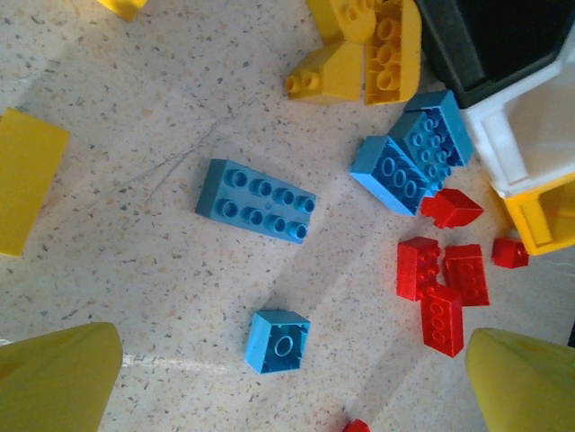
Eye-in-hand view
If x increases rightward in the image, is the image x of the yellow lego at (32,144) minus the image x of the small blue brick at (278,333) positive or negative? negative
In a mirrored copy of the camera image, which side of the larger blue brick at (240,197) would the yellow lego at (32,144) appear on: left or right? right
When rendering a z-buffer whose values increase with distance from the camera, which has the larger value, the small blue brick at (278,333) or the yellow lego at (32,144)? the small blue brick
